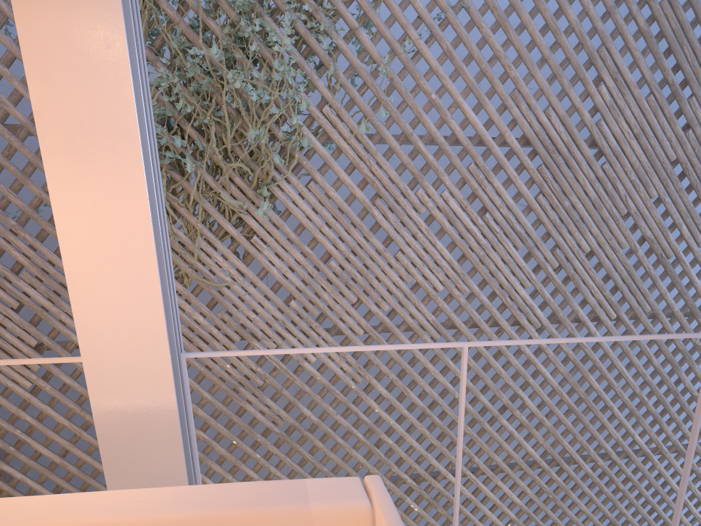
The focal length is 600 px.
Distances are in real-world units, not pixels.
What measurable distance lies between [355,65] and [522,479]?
2077mm

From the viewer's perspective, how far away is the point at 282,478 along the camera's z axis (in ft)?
8.92

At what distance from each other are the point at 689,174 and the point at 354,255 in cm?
167

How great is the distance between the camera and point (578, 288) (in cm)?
307

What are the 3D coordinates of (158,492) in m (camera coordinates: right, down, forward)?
(-0.28, 0.31, 0.80)

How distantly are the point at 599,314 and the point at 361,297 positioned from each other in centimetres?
124

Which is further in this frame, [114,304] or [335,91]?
[335,91]

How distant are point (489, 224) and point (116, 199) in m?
2.12

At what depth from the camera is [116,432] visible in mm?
1063

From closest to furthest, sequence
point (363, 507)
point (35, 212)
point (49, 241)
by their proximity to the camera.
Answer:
point (363, 507), point (35, 212), point (49, 241)

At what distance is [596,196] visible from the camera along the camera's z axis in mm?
3056

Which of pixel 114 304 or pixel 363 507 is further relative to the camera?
pixel 114 304

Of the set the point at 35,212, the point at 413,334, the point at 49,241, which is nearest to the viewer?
the point at 35,212

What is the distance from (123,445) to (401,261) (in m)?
1.92

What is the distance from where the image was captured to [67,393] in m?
3.91

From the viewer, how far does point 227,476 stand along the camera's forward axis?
2656 mm

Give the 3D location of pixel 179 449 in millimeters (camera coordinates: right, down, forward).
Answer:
(-321, 328, 1078)

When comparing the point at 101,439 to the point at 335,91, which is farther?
the point at 335,91

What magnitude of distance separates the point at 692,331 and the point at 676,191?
0.70 metres

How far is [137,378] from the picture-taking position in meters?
1.07

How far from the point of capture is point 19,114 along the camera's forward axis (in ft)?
8.14

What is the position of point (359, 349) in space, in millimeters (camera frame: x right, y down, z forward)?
(17, 163, 1218)

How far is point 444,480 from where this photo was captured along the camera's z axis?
4.27 metres
